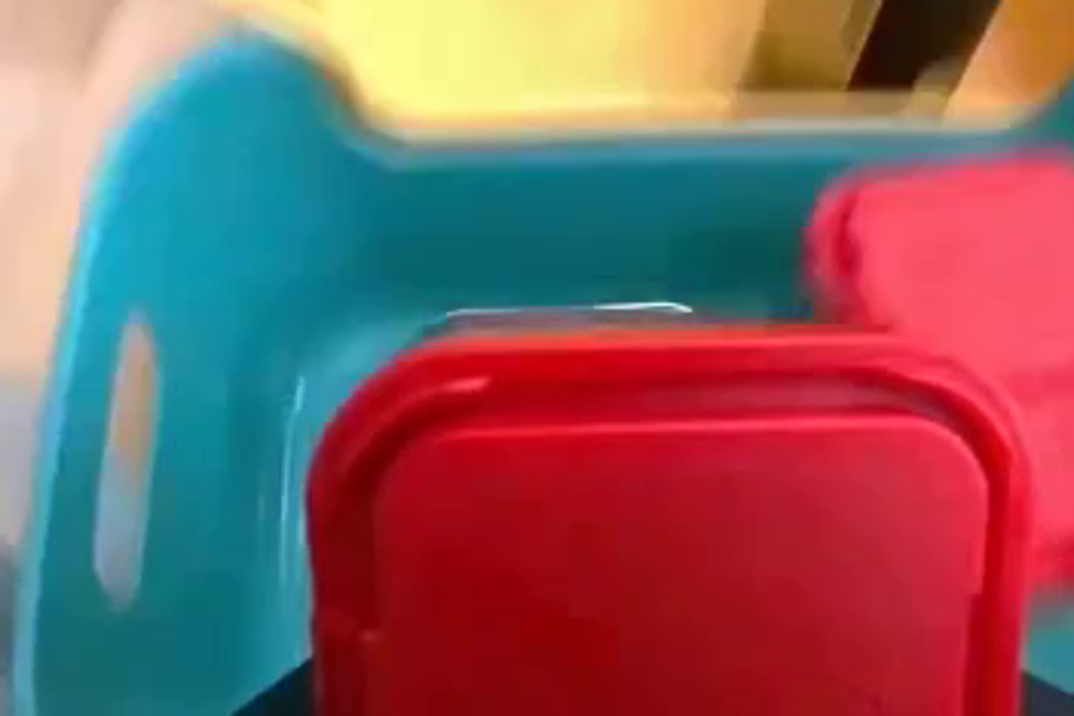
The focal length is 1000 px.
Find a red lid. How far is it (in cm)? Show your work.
Pixel: (665, 530)
Edge pixels: (324, 684), (1018, 678)
Size in the image = √((1018 − 324)² + (684 − 678)²) = 694 px
Physical size ≈ 4.5 cm
Distance = focal length × physical size ÷ size in the image = 1000 × 4.5 ÷ 694 = 6.5 cm
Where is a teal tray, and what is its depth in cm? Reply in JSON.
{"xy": [298, 237], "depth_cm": 19.8}
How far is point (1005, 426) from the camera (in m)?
0.06
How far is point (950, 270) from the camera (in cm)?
14.5
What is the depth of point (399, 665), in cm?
6.3
